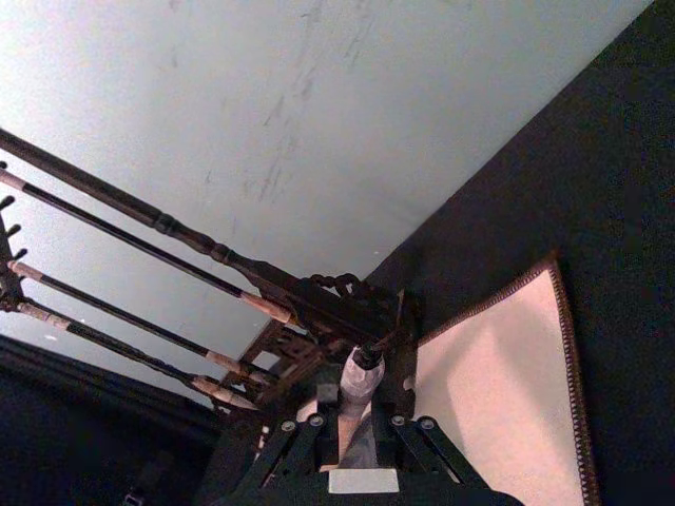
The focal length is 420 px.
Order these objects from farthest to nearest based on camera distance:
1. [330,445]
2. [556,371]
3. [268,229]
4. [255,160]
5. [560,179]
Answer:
1. [268,229]
2. [255,160]
3. [560,179]
4. [556,371]
5. [330,445]

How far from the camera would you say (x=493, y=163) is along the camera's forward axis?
0.346 metres

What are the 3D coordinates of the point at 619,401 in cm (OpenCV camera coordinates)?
(11.0, 5.7, 15.9)

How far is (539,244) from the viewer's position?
0.808ft

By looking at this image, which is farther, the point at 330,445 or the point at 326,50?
the point at 326,50

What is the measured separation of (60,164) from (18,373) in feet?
3.248

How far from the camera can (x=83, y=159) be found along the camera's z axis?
0.481 meters

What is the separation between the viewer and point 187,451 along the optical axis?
3.409 feet

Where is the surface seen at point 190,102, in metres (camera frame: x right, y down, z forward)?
(-0.137, -0.143, 0.391)

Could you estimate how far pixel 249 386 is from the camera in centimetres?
44.8

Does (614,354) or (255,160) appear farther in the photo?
(255,160)

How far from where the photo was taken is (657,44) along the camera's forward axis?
22.9 cm

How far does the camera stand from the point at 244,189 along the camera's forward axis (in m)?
0.464

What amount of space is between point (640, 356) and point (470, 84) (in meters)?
0.236

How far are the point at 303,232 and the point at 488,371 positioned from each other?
30.6cm

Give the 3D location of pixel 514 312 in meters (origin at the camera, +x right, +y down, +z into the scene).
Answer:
(0.100, 0.033, 0.232)

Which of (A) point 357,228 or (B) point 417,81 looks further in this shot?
(A) point 357,228

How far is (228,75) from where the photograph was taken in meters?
0.362

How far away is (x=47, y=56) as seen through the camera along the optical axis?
38.7 centimetres

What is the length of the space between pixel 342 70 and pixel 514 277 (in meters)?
0.211

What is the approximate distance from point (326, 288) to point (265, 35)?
0.207m

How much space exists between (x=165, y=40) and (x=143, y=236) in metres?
0.300

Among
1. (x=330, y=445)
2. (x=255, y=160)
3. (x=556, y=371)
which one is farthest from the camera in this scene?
(x=255, y=160)
